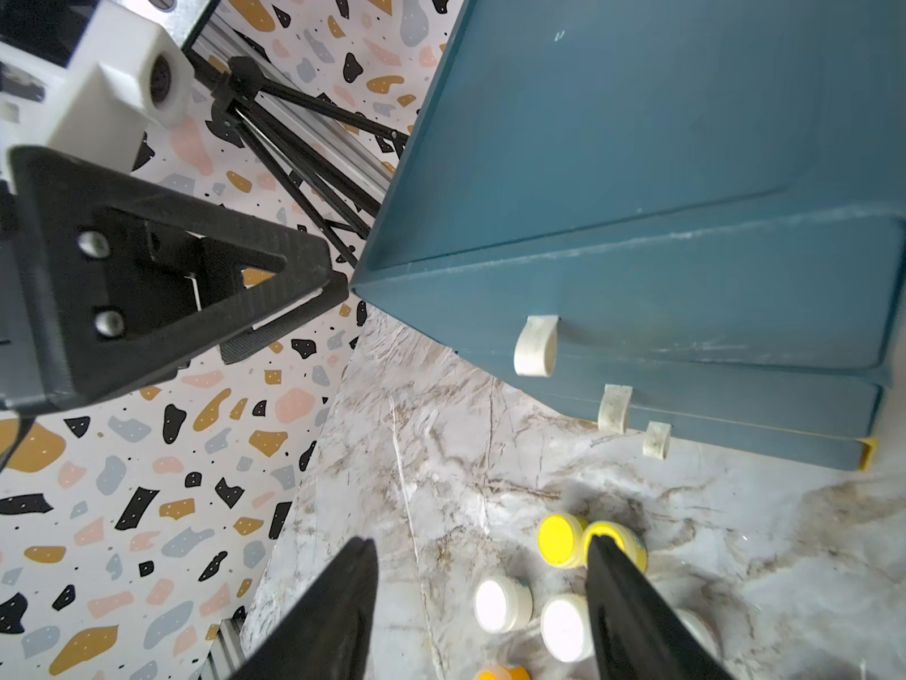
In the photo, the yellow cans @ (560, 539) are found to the right of the gripper.
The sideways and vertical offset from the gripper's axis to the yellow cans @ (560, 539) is 2 in to the right and 6 in down.
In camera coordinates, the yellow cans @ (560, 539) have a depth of 11 in.
